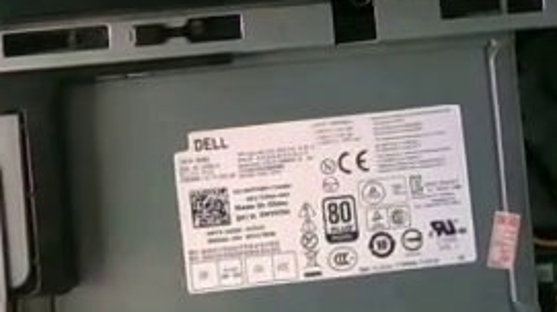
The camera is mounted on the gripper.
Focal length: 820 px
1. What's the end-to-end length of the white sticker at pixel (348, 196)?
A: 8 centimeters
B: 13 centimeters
A
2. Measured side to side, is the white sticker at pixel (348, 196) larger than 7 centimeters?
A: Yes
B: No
B
